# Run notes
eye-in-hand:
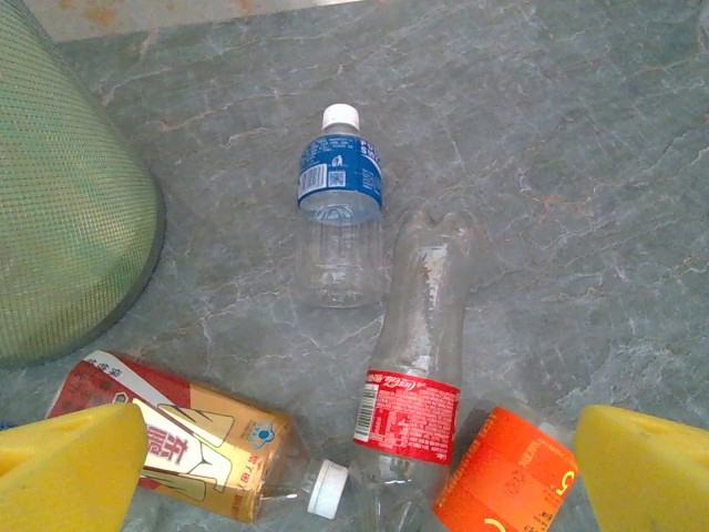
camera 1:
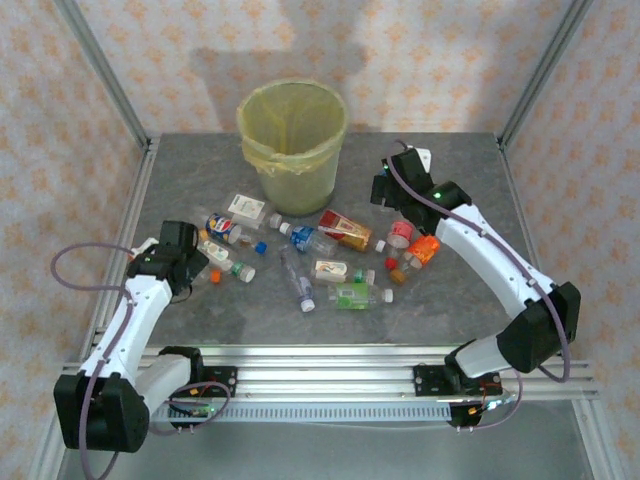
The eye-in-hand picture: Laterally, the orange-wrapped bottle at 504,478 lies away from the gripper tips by eight centimetres to the right.
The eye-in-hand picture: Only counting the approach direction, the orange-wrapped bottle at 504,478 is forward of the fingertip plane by ten centimetres.
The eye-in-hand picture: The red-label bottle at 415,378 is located seventeen centimetres from the end effector's fingertips.
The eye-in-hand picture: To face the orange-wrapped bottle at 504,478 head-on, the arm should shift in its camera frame down.
